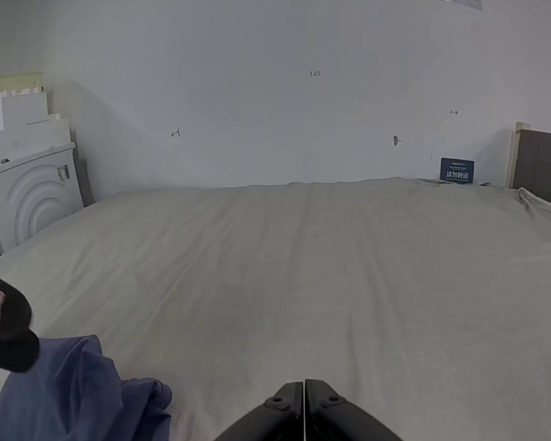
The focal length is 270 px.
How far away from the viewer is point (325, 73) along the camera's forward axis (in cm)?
101.1

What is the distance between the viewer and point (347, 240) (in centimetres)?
50.1

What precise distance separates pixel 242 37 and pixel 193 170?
2.091 ft

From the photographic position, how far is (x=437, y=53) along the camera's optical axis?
888mm

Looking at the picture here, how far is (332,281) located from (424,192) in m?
0.622

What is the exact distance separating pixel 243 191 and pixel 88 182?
40.71 inches

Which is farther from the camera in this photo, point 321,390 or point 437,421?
point 437,421

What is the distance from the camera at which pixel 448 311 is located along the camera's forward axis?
0.282m

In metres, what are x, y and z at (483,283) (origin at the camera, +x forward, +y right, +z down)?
(0.323, 0.319, 0.087)

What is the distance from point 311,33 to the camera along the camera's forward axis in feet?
3.158

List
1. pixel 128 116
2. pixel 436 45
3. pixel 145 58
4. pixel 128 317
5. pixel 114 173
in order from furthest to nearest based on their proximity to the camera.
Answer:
1. pixel 114 173
2. pixel 128 116
3. pixel 145 58
4. pixel 436 45
5. pixel 128 317

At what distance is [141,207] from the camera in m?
0.904

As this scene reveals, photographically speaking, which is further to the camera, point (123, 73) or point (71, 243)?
point (123, 73)

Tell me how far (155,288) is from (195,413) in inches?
9.38

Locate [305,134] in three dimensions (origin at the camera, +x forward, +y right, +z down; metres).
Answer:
(1.106, 0.117, -0.363)

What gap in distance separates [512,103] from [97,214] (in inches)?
72.70

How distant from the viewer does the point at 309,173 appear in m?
1.154

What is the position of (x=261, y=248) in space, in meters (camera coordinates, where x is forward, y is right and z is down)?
(0.497, -0.027, 0.051)

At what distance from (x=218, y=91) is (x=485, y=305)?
119.1 centimetres

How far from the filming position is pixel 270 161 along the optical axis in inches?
45.88

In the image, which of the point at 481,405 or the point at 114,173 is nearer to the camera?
the point at 481,405

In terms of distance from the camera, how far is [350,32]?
936 millimetres

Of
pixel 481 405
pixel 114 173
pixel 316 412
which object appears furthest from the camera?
pixel 114 173
